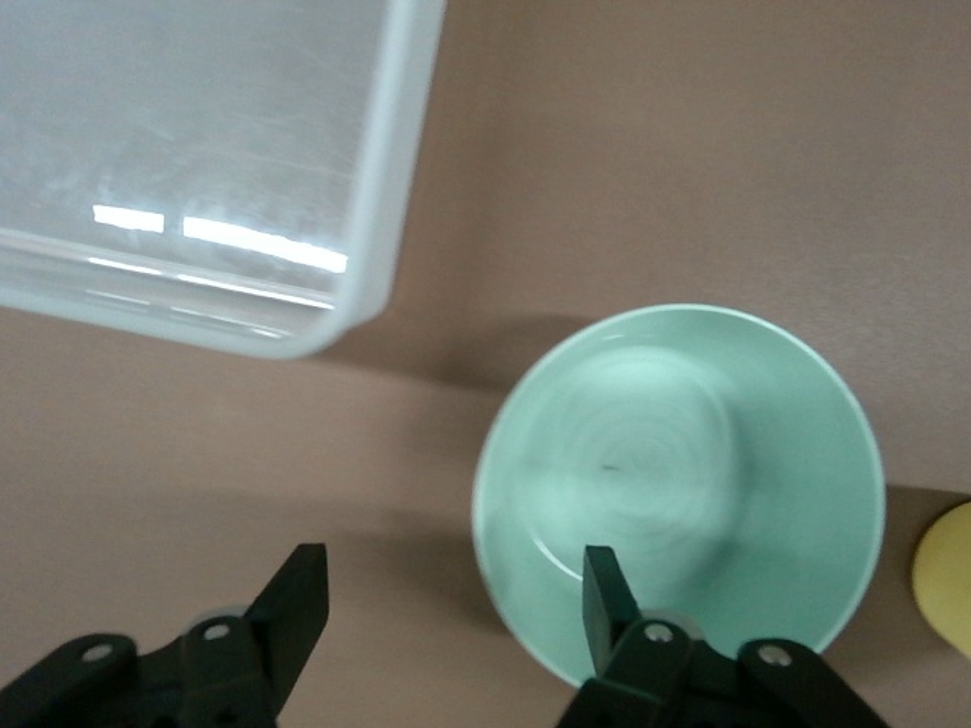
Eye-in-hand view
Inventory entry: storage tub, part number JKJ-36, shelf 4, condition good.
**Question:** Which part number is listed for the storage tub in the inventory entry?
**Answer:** JKJ-36

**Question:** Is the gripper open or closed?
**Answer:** The gripper is open, with a wide gap between its two fingers.

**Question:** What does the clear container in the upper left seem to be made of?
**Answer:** It seems to be made of translucent plastic.

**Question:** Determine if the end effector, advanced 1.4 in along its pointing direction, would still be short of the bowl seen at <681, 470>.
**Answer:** Yes

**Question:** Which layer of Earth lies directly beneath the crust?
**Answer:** The mantle

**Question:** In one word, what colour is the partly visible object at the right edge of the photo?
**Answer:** Yellow

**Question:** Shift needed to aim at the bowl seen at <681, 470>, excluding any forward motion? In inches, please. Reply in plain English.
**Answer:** 3.1 in to the right and 0.9 in up to line up with the bowl seen at <681, 470>.

